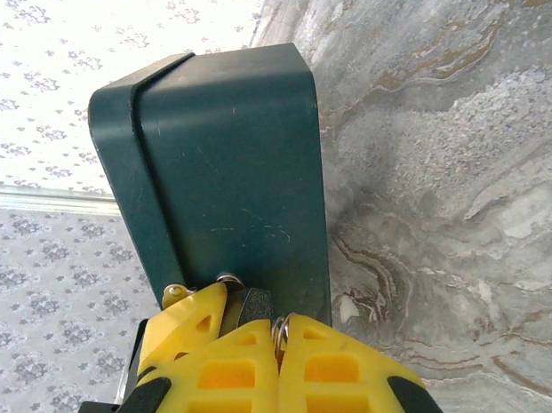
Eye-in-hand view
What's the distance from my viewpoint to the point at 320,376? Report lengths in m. around 0.072 m
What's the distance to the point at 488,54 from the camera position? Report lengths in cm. around 15.6 cm
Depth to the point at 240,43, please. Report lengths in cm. around 50.9 cm
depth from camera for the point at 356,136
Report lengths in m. around 0.247 m
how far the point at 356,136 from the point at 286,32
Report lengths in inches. around 7.9 in
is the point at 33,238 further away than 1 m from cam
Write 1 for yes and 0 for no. 0
